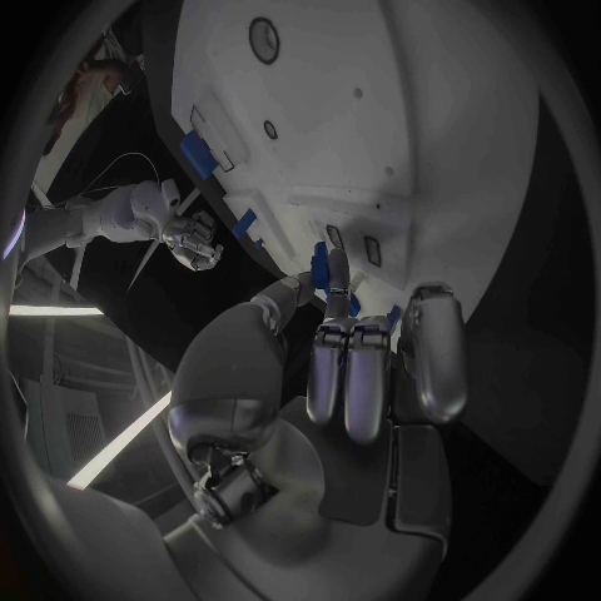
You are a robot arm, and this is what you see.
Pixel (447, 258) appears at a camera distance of 7.7 cm.
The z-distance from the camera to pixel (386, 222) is 9.0 cm.
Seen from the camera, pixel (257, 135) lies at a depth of 12.0 cm.
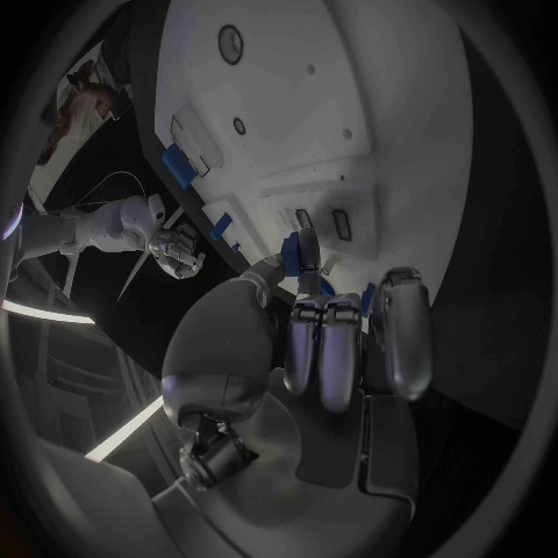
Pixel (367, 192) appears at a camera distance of 7.9 cm.
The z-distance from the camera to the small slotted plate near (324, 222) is 12.1 cm.
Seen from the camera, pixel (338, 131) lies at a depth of 6.4 cm.
